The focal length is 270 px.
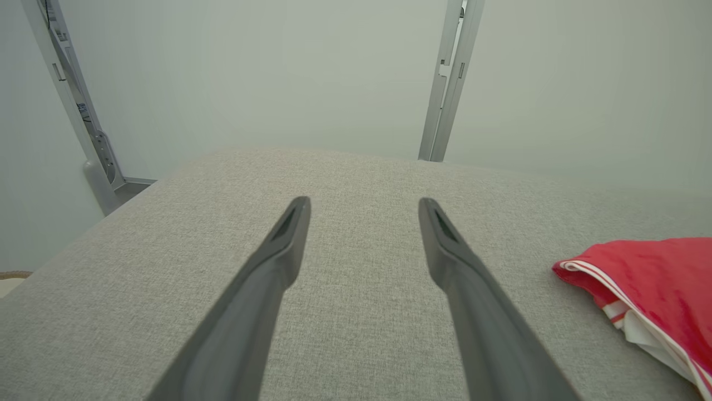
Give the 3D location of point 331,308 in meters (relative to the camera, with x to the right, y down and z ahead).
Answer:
(-0.019, 0.093, 0.213)

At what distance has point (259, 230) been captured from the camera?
282 mm

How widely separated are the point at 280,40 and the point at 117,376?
0.70 metres

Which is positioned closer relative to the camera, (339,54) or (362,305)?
(362,305)

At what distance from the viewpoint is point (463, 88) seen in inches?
26.66

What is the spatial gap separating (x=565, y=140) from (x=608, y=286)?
2.136 feet

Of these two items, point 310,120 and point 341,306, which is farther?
point 310,120

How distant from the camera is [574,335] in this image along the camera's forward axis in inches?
7.97

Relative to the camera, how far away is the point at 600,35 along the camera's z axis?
0.58 metres

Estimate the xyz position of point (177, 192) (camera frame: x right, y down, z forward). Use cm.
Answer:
(-23.0, 0.3, 34.8)

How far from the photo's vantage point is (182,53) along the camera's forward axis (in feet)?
2.30

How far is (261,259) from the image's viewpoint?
0.07 meters

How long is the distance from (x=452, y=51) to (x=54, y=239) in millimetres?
1002

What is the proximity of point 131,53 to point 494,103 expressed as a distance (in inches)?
38.22

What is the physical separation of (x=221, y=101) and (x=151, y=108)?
0.23 m

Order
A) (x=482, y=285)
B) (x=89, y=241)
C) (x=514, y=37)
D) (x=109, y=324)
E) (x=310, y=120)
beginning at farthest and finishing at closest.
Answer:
(x=310, y=120)
(x=514, y=37)
(x=89, y=241)
(x=109, y=324)
(x=482, y=285)

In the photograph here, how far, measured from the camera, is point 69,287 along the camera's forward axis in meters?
0.22

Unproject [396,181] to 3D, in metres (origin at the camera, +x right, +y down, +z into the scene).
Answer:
(0.058, -0.012, 0.385)

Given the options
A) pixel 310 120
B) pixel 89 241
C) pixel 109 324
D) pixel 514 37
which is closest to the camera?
pixel 109 324

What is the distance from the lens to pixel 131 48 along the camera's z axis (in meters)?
0.70

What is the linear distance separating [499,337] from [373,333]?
6.28 inches

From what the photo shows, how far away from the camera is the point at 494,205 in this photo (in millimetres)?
345

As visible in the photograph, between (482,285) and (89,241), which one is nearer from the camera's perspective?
(482,285)
